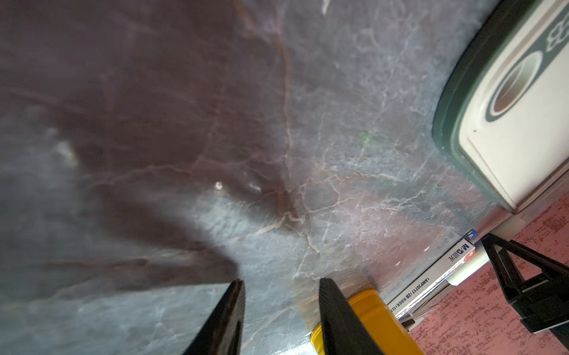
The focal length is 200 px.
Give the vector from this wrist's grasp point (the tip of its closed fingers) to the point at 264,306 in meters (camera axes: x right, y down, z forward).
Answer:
(-0.012, 0.029, 0.034)

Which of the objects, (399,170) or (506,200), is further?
(506,200)

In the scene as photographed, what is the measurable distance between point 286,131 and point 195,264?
0.206 feet

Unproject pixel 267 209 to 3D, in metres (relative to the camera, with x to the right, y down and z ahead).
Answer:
(-0.006, 0.013, 0.083)

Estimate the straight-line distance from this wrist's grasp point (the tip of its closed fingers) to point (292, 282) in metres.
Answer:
0.036

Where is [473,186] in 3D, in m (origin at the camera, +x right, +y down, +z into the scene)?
(0.173, 0.009, 0.180)

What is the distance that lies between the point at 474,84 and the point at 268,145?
90mm

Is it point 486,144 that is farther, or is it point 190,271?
point 486,144

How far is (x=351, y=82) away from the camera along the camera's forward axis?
6.8 cm

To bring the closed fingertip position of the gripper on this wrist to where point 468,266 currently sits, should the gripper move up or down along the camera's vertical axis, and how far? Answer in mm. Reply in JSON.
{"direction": "down", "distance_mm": 81}

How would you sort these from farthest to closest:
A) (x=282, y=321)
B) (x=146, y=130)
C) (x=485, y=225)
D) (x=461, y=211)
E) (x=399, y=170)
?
(x=485, y=225) → (x=461, y=211) → (x=282, y=321) → (x=399, y=170) → (x=146, y=130)

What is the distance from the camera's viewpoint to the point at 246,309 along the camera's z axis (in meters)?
0.121

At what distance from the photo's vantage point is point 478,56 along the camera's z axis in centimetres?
8.0

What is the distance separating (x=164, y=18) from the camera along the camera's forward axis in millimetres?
40

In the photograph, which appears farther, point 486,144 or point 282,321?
point 282,321

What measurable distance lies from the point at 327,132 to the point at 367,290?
20.0 cm

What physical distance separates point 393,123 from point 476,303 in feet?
2.886

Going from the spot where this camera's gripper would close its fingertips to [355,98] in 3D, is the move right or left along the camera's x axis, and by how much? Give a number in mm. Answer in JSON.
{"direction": "right", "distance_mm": 26}

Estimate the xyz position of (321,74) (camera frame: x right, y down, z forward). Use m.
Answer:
(0.012, -0.029, 0.061)

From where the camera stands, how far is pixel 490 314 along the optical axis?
1.978ft

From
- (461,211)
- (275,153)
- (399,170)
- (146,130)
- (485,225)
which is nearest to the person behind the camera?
(146,130)

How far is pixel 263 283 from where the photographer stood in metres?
0.113

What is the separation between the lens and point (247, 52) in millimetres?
50

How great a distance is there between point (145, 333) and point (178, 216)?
6.7 centimetres

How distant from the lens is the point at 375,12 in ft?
0.191

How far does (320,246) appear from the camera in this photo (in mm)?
118

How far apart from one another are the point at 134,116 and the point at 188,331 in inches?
4.29
